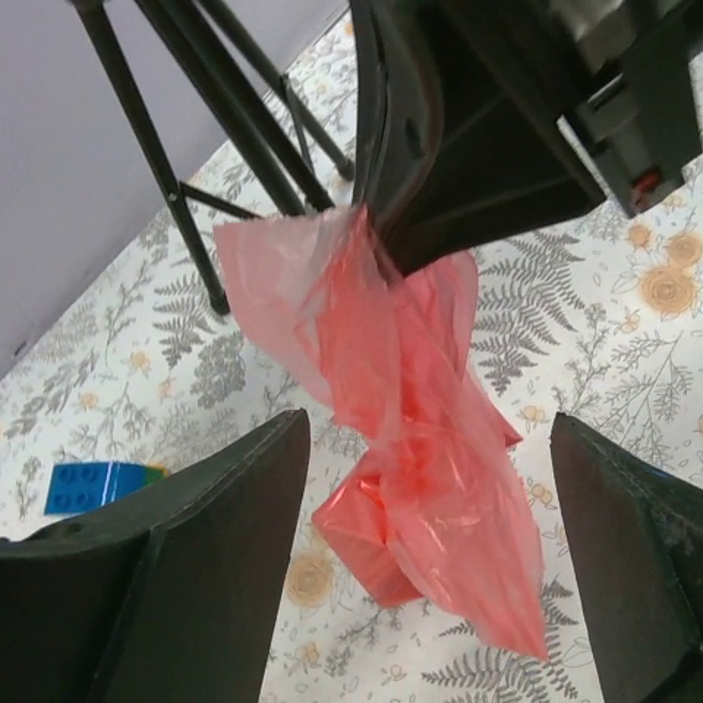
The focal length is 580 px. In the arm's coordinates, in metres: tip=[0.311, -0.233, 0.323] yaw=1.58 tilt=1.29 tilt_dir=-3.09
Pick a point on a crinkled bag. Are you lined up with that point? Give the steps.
Crinkled bag: pixel (428, 519)
Spot straight below the gripper: (453, 466)
Gap right in the picture ≈ -0.010 m
Gap up in the picture ≈ -0.016 m
Picture right, in the arm's axes = (cos(yaw), sin(yaw)) = (cos(1.58), sin(1.58)) = (-0.009, 1.000)
Picture up, in the arm's axes = (-sin(yaw), cos(yaw)) = (-1.000, -0.009)
Move = gap right * picture right + gap up * picture up = -0.010 * (-0.009, 1.000) + (-0.016) * (-1.000, -0.009) = (0.016, -0.010) m
Target = tip + move = (0.311, -0.233) + (0.016, -0.010) = (0.327, -0.243) m
Length of the move = sqrt(0.016^2 + (-0.010)^2) = 0.019 m
Lined up (within 0.02 m)? 0.019 < 0.02, so yes
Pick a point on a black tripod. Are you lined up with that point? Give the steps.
Black tripod: pixel (180, 22)
Spot straight below the gripper: (453, 466)
Gap right in the picture ≈ -0.126 m
Gap up in the picture ≈ 0.209 m
Picture right, in the arm's axes = (cos(yaw), sin(yaw)) = (cos(1.58), sin(1.58)) = (-0.009, 1.000)
Picture up, in the arm's axes = (-sin(yaw), cos(yaw)) = (-1.000, -0.009)
Move = gap right * picture right + gap up * picture up = -0.126 * (-0.009, 1.000) + 0.209 * (-1.000, -0.009) = (-0.208, -0.128) m
Target = tip + move = (0.311, -0.233) + (-0.208, -0.128) = (0.103, -0.361) m
Length of the move = sqrt((-0.208)^2 + (-0.128)^2) = 0.244 m
Lined up (within 0.02 m)? 0.244 >= 0.02, so no
